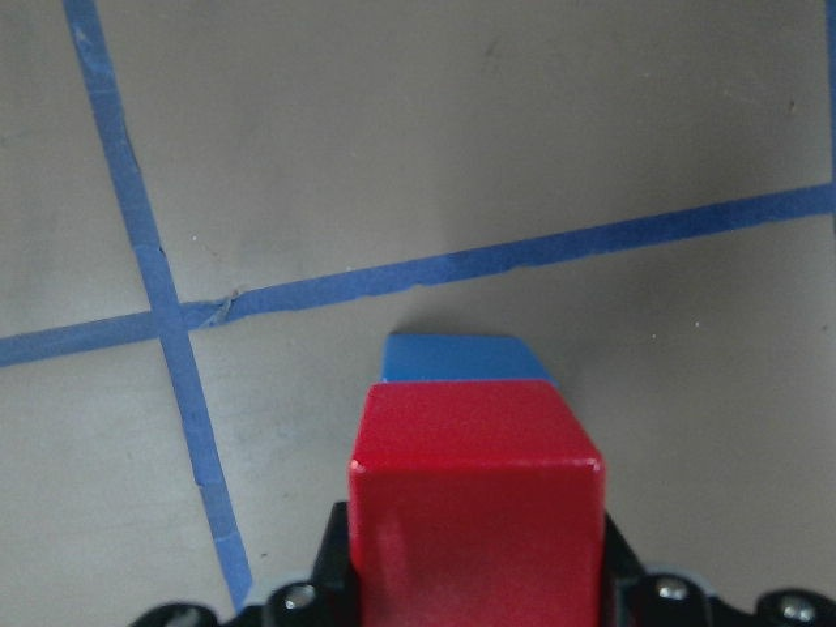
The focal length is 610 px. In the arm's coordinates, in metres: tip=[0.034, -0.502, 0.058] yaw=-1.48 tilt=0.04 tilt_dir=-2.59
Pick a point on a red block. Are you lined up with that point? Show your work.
Red block: pixel (477, 477)
Spot straight below the gripper: (465, 532)
Offset right in the picture ≈ 0.001 m
Offset up in the picture ≈ 0.029 m
Picture right, in the arm's axes = (cos(yaw), sin(yaw)) = (cos(-1.48), sin(-1.48)) = (0.091, -0.996)
Picture up, in the arm's axes = (-sin(yaw), cos(yaw)) = (0.996, 0.091)
Move = offset right × picture right + offset up × picture up = 0.001 × (0.091, -0.996) + 0.029 × (0.996, 0.091) = (0.029, 0.002) m
Goal = tip + move = (0.034, -0.502) + (0.029, 0.002) = (0.063, -0.500) m
Length of the move = √(0.029² + 0.002²) = 0.029 m
Lined up (within 0.02 m)? 0.029 ≥ 0.02, so no
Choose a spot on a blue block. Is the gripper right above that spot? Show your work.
Blue block: pixel (413, 358)
Spot straight below the gripper: (465, 532)
Offset right in the picture ≈ -0.012 m
Offset up in the picture ≈ 0.039 m
Picture right, in the arm's axes = (cos(yaw), sin(yaw)) = (cos(-1.48), sin(-1.48)) = (0.091, -0.996)
Picture up, in the arm's axes = (-sin(yaw), cos(yaw)) = (0.996, 0.091)
Move = offset right × picture right + offset up × picture up = -0.012 × (0.091, -0.996) + 0.039 × (0.996, 0.091) = (0.038, 0.016) m
Goal = tip + move = (0.034, -0.502) + (0.038, 0.016) = (0.072, -0.486) m
Length of the move = √(0.038² + 0.016²) = 0.041 m
Lined up (within 0.02 m)? 0.041 ≥ 0.02, so no
